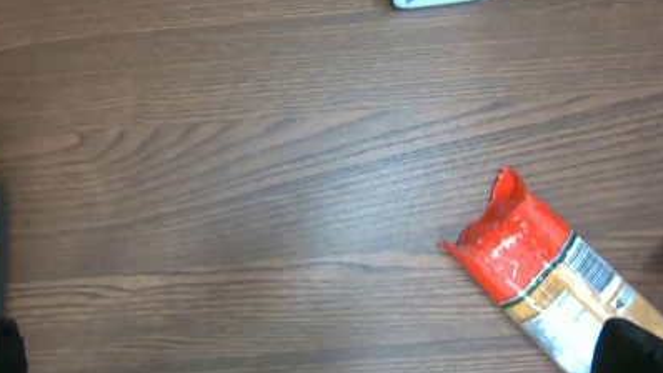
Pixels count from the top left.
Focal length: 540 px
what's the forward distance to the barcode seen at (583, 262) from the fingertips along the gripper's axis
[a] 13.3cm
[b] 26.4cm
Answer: b
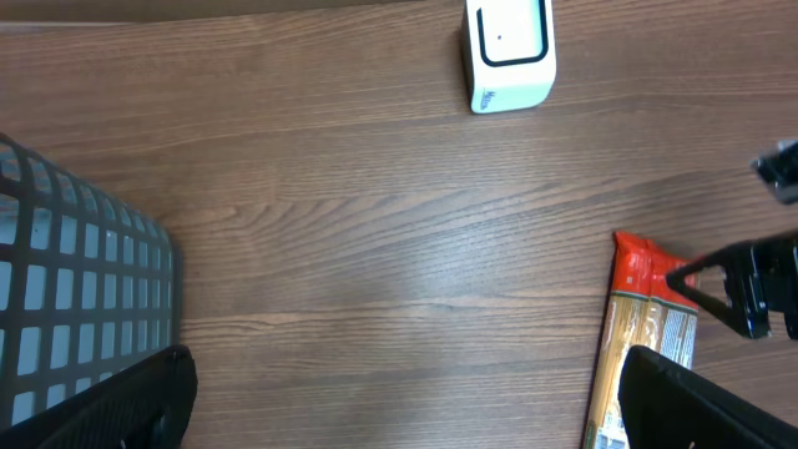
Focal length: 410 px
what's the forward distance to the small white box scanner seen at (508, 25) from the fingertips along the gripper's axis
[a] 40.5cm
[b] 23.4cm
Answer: a
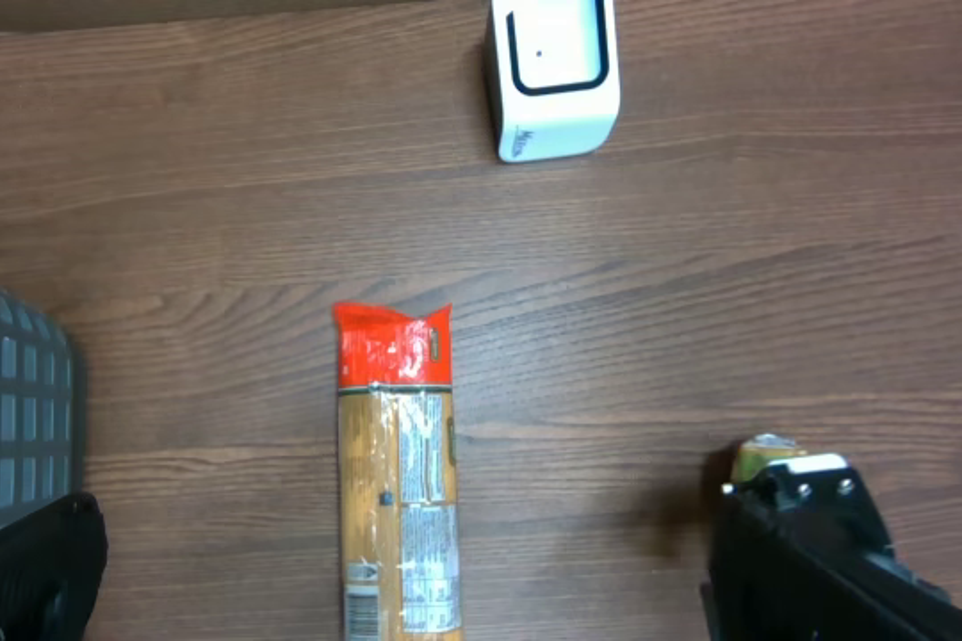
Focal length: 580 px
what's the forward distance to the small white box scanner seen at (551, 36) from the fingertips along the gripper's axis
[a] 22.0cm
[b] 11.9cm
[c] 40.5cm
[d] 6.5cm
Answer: c
